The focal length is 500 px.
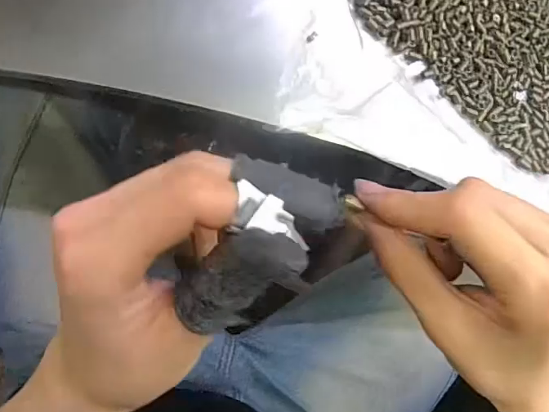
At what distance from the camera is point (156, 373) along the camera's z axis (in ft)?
0.617

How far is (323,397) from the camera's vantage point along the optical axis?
1.573ft

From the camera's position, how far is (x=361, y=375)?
0.496 metres

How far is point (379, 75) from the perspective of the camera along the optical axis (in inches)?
11.87

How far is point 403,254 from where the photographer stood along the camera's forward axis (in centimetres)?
20.2

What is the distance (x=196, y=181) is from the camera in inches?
6.32

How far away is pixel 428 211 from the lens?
0.584 feet

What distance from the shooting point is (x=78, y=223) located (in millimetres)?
167
